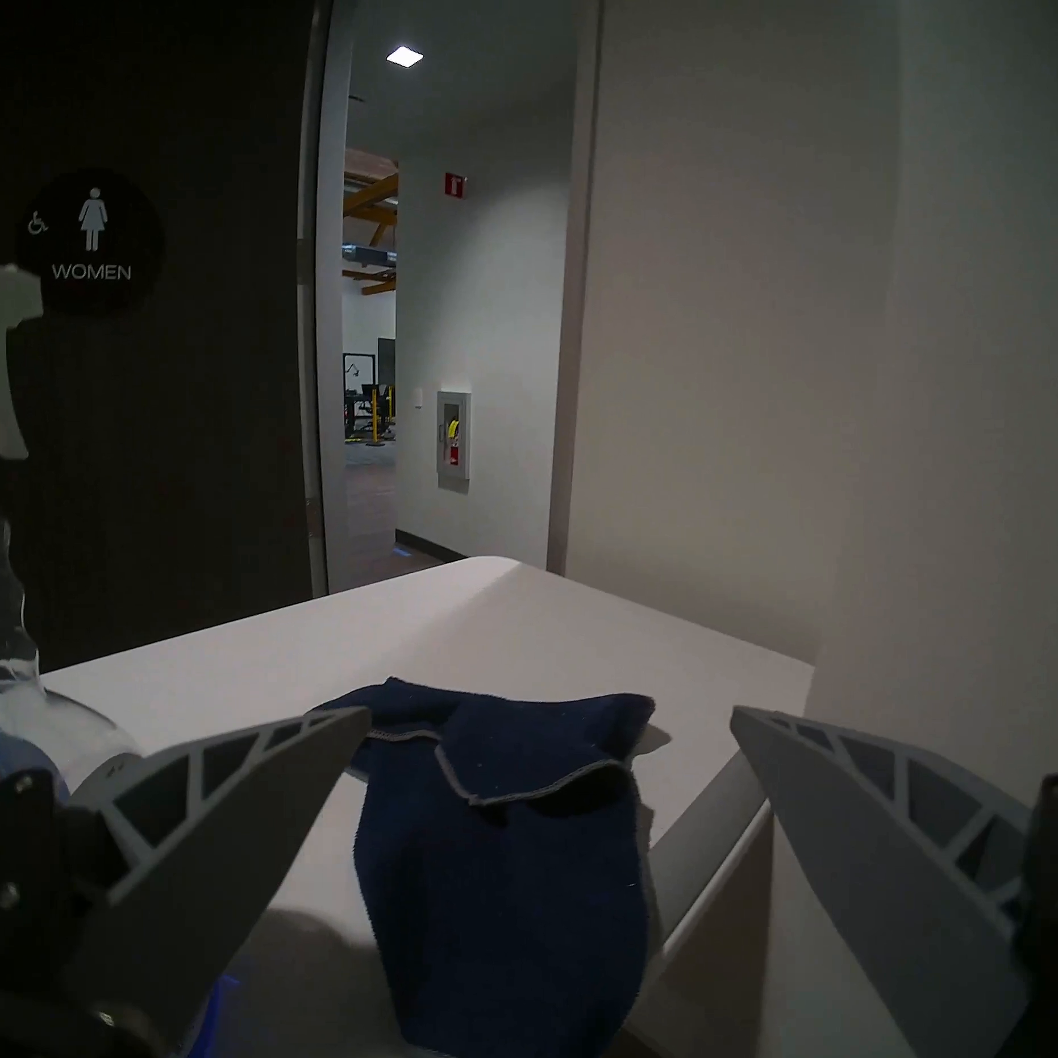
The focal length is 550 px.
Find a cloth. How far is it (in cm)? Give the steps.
Position in the image: (496, 855)
Edge pixels: (360, 887), (645, 893)
Size in the image = √((645 - 360)² + (893 - 887)²) = 285 px
Physical size ≈ 13.4 cm
Distance from the camera = focal length · physical size / size in the image = 550 · 13.4 / 285 = 25.9 cm
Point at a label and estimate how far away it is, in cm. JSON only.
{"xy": [87, 236], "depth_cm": 85.5}
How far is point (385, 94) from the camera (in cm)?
242.2
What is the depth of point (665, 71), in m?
0.55
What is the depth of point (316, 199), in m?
1.21
